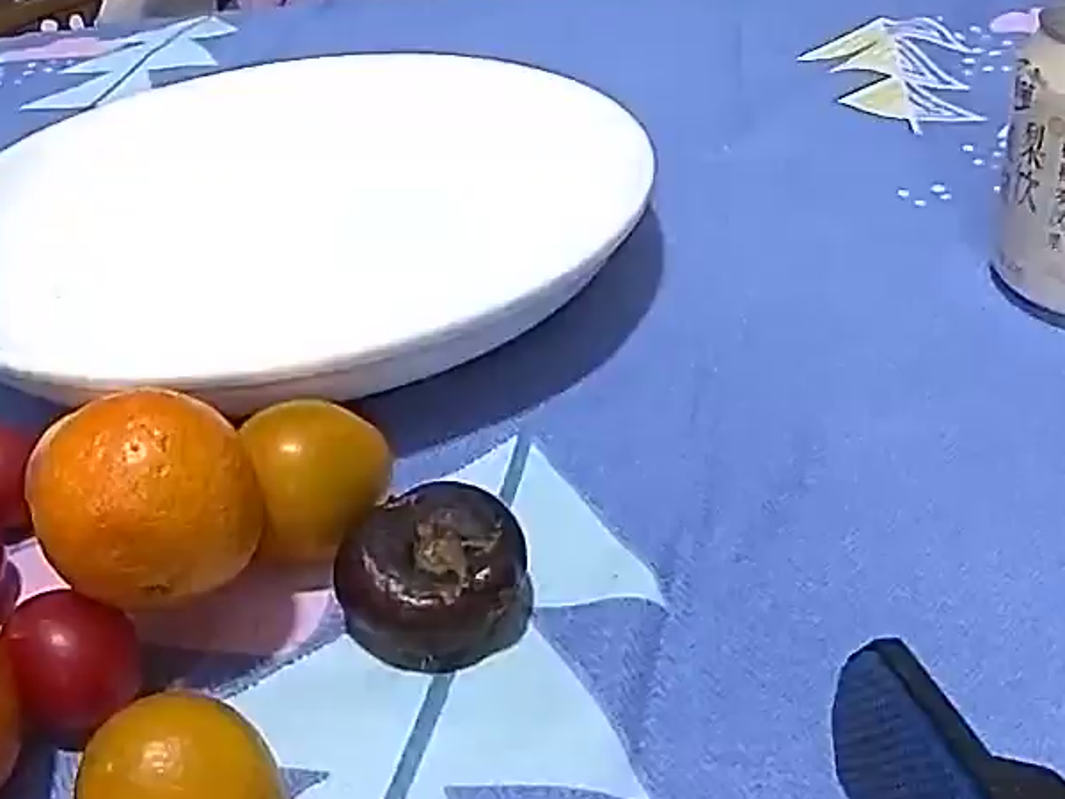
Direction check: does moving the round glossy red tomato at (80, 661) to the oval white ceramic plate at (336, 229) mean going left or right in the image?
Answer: right
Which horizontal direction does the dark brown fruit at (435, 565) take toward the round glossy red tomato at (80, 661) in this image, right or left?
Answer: left
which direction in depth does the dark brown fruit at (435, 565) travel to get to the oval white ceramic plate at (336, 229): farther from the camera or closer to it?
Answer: farther
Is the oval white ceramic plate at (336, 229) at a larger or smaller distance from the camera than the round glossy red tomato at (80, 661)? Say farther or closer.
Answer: farther
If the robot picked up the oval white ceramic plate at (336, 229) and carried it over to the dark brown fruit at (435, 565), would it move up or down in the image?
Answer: down
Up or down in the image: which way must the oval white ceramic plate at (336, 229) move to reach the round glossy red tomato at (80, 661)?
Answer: down
